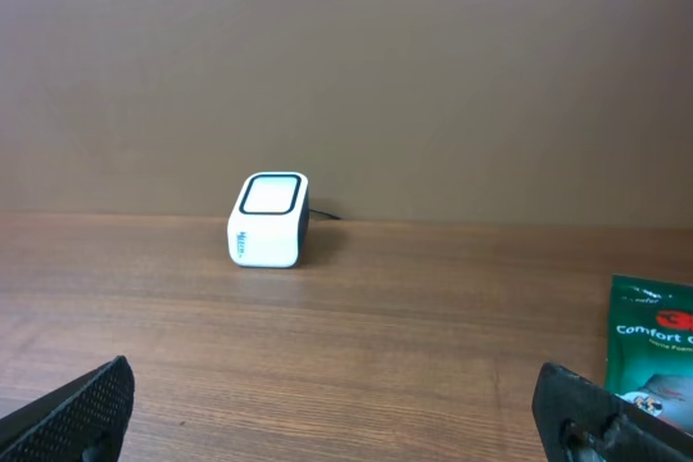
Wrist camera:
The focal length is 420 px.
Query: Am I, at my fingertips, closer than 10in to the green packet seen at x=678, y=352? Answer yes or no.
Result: no
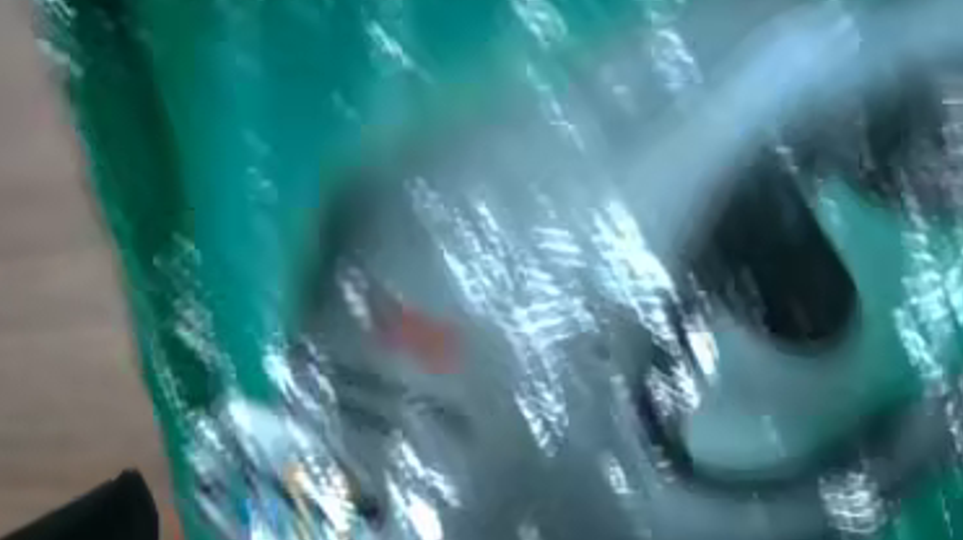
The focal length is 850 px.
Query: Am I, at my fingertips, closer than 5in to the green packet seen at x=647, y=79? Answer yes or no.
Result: yes
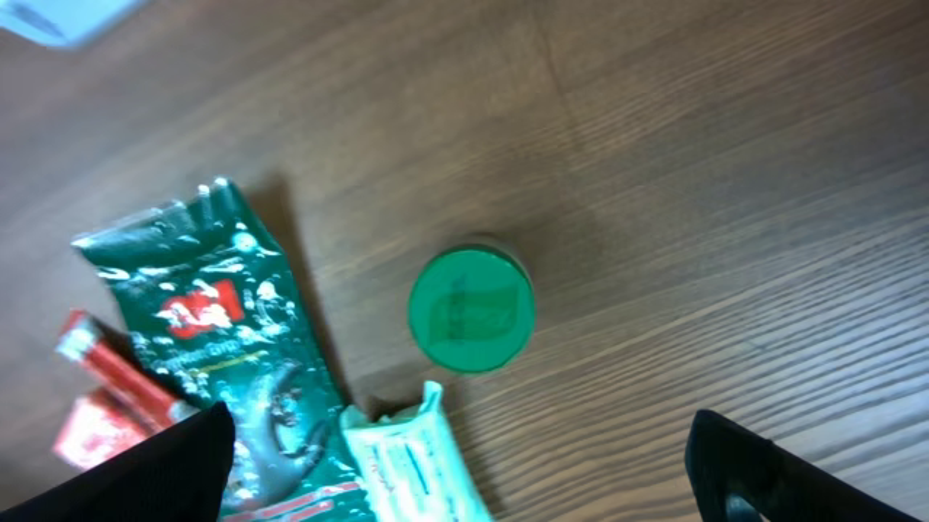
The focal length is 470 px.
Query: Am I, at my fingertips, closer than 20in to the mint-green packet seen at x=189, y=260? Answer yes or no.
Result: yes
